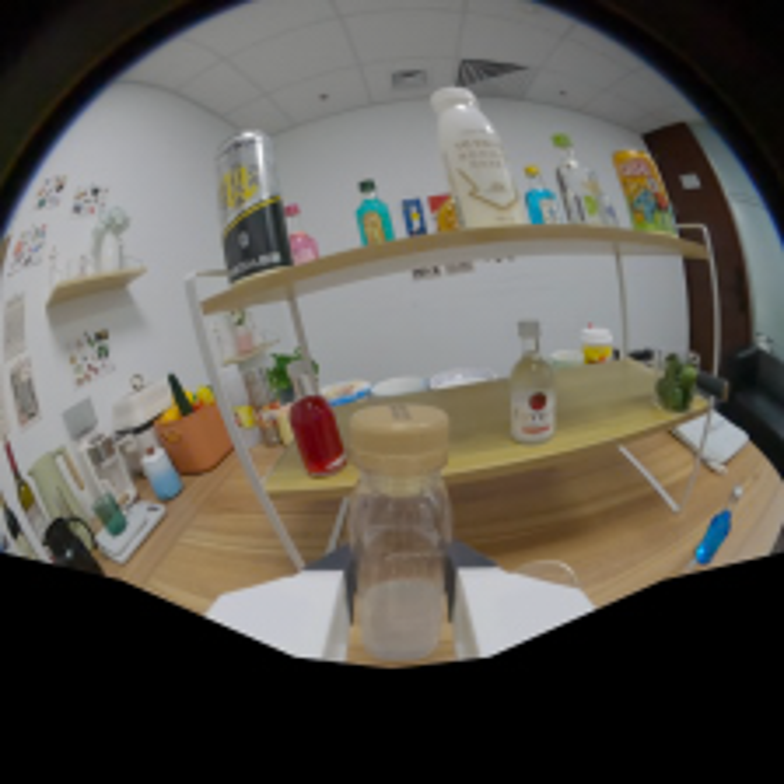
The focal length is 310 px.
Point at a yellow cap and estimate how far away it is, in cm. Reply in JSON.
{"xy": [397, 439], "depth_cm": 9.1}
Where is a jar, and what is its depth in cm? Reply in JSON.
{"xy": [397, 509], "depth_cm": 9.6}
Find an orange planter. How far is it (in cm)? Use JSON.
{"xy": [197, 442], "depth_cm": 60.5}
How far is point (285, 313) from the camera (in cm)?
202.0
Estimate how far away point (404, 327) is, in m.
2.013
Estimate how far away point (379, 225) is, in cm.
27.9
